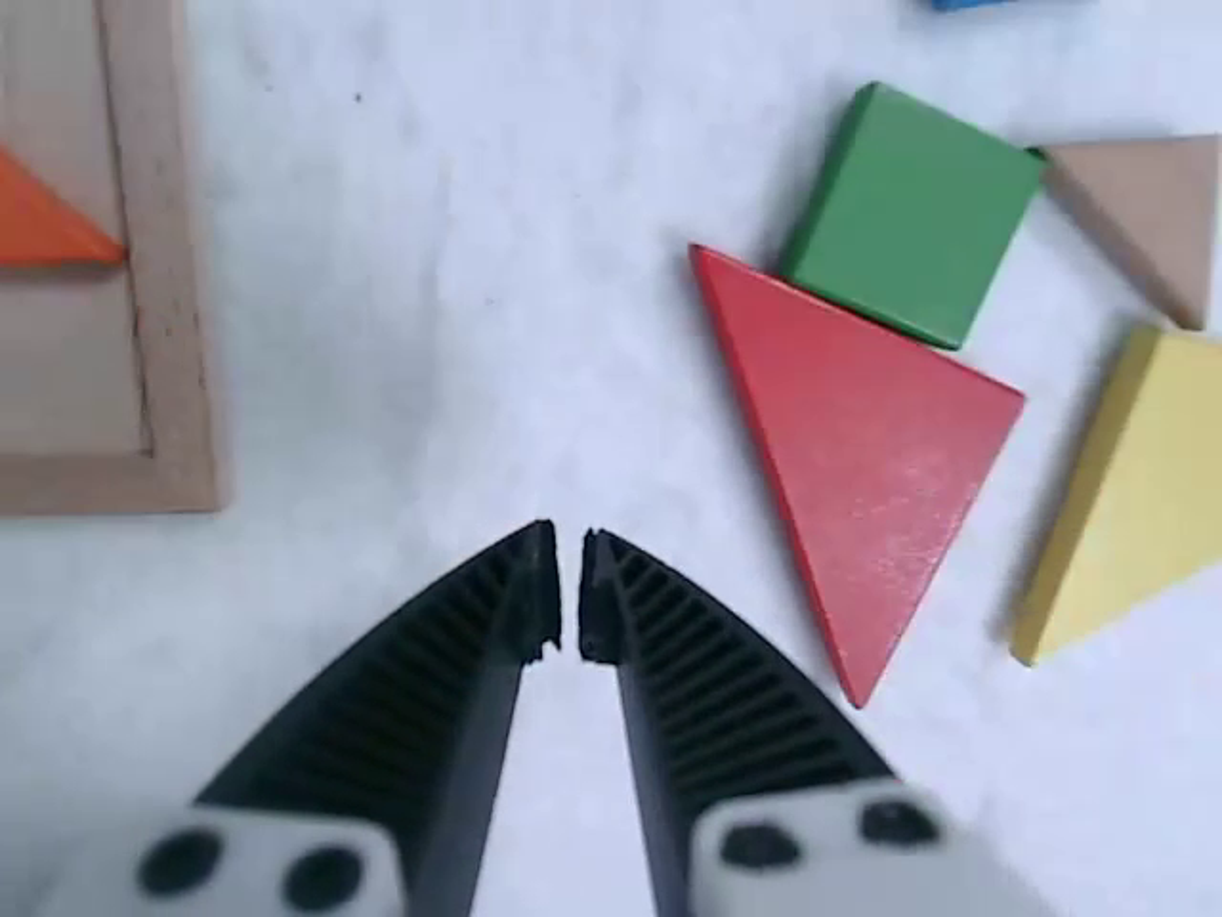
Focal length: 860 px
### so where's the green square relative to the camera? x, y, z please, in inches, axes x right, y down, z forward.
1.9, -1.7, 5.9

